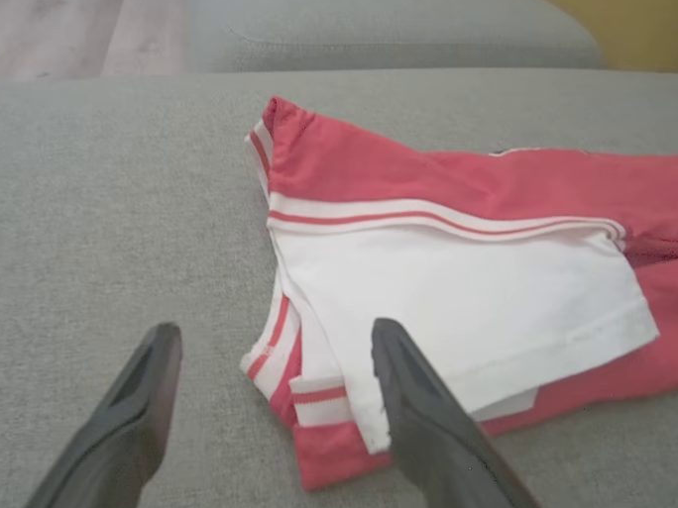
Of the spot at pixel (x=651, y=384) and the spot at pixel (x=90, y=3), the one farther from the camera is the spot at pixel (x=90, y=3).
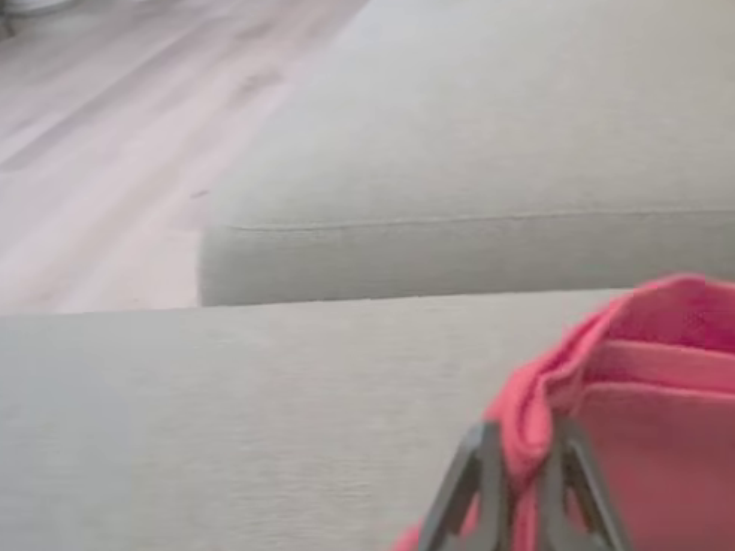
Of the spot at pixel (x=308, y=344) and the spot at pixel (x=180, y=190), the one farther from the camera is the spot at pixel (x=180, y=190).
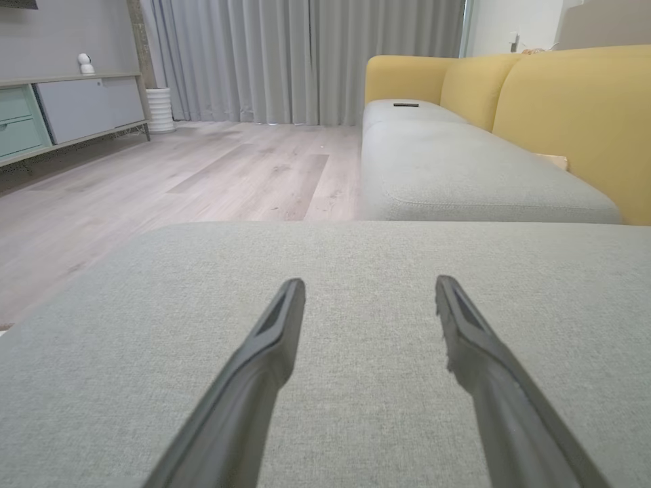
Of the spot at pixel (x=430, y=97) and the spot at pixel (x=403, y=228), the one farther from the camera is the spot at pixel (x=430, y=97).
